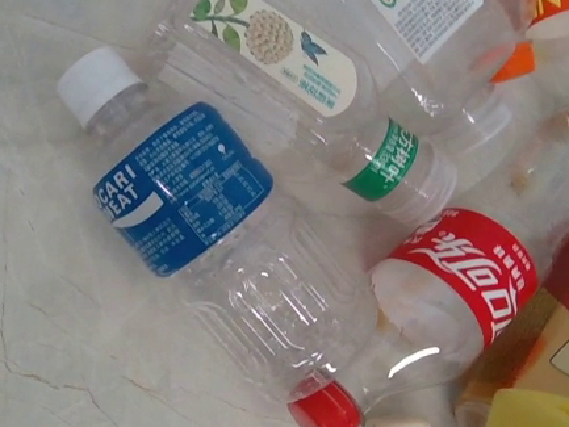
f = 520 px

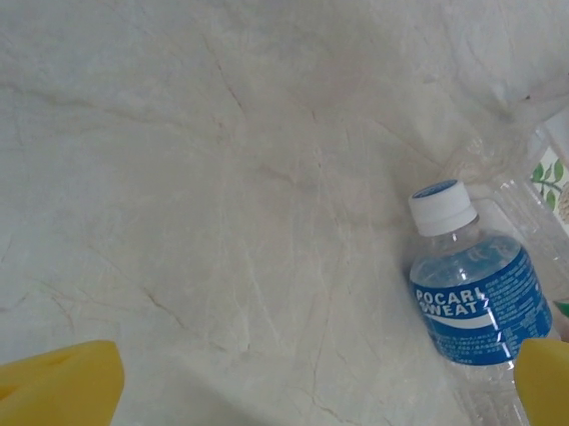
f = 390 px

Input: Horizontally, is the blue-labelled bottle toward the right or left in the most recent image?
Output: right
